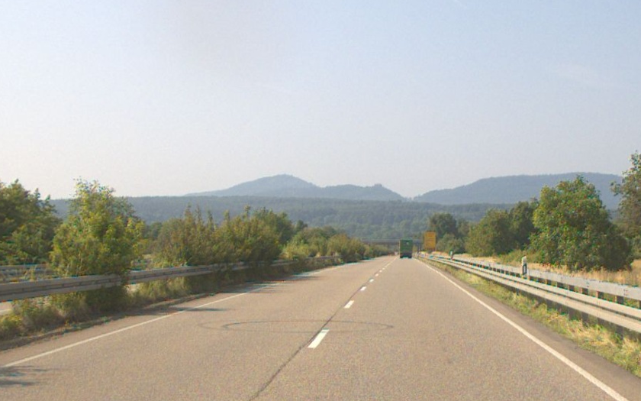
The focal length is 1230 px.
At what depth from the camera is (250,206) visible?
6085 cm

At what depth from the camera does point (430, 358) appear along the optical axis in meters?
16.8

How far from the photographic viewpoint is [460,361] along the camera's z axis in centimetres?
1649

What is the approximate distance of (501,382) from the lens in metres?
14.0

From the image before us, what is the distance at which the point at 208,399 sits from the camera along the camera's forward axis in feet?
41.4

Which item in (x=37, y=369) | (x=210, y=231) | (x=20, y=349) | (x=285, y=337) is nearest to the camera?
(x=37, y=369)

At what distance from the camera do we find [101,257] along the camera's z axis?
28.3 metres

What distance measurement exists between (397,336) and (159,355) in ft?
15.9

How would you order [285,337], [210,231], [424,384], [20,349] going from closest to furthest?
1. [424,384]
2. [20,349]
3. [285,337]
4. [210,231]

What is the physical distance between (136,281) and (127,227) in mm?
2367

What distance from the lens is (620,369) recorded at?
1543 cm

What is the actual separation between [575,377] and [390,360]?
303cm

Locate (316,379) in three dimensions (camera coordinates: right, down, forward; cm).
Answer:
(-5, 199, 1442)

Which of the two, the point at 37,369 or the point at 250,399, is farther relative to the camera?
the point at 37,369

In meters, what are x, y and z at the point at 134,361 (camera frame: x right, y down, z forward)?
(-2.45, 2.04, 16.55)

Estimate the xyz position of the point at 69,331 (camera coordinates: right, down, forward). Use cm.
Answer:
(-453, 226, 2277)

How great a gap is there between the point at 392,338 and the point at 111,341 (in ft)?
15.0

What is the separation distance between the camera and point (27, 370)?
15551 mm

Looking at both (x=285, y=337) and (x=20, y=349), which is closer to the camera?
(x=20, y=349)

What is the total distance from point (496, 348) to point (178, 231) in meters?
24.2

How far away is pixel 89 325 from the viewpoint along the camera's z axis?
23.8 metres

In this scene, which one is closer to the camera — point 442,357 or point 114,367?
point 114,367

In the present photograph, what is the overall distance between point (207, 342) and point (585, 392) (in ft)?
26.7
